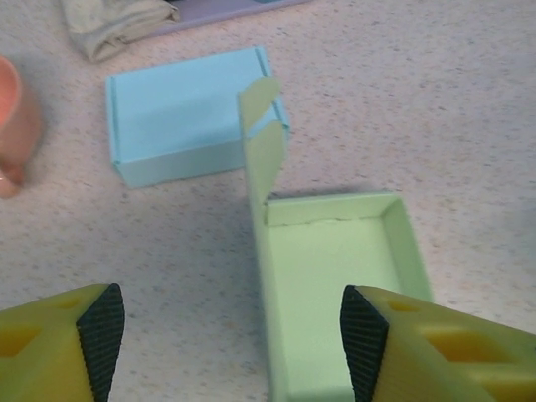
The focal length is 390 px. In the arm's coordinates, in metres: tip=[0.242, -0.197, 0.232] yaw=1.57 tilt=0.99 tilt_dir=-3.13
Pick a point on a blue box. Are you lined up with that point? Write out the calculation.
Blue box: at (172, 112)
Spot straight below the gripper: (240, 356)
Error right in the picture ≈ -0.059 m
Error up in the picture ≈ 0.193 m
Picture right, in the arm's axes = (cos(yaw), sin(yaw)) = (cos(1.57), sin(1.57)) = (0.001, 1.000)
Picture up, in the arm's axes = (-sin(yaw), cos(yaw)) = (-1.000, 0.001)
Move = error right · picture right + error up · picture up = -0.059 · (0.001, 1.000) + 0.193 · (-1.000, 0.001) = (-0.193, -0.059) m
Target = tip + move = (0.242, -0.197) + (-0.193, -0.059) = (0.049, -0.256) m
Length of the move = √((-0.193)² + (-0.059)²) = 0.202 m
Lined up (within 0.02 m)? 0.202 ≥ 0.02, so no
